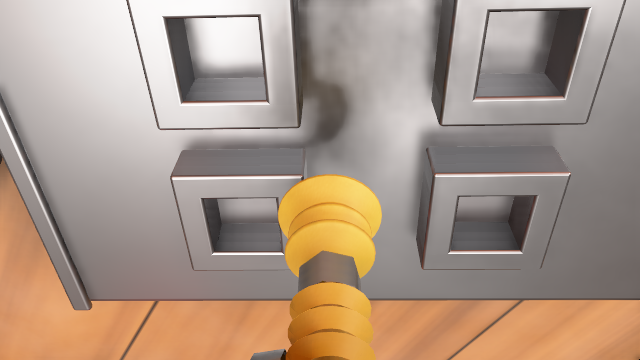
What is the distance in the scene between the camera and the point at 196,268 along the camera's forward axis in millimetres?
158

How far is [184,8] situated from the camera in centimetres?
11.1

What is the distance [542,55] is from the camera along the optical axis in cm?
13.0

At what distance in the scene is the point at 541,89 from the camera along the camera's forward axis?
0.124 m

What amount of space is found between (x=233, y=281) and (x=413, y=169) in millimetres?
76

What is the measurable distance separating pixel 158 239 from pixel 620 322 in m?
0.180

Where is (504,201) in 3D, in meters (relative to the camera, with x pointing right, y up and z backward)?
(0.056, -0.007, -0.157)

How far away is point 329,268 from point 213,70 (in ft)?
0.208

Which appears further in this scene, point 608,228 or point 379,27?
point 608,228

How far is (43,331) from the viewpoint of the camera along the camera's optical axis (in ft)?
0.697

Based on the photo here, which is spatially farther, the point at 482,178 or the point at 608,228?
the point at 608,228

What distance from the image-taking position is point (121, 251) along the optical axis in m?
0.174

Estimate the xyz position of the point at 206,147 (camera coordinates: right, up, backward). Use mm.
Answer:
(-33, 9, -148)

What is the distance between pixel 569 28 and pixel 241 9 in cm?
7.4

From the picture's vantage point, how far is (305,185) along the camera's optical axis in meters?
0.118

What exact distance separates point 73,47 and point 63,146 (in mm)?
32

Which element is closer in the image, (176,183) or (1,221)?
(176,183)

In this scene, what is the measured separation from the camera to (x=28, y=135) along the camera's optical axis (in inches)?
5.80

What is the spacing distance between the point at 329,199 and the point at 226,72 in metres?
0.046

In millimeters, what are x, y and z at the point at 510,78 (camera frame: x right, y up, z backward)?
(48, 25, -130)

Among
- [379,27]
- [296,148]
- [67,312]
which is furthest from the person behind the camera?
[67,312]

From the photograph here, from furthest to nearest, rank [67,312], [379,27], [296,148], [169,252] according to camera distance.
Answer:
[67,312] > [169,252] > [296,148] > [379,27]

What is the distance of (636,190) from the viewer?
6.05 inches
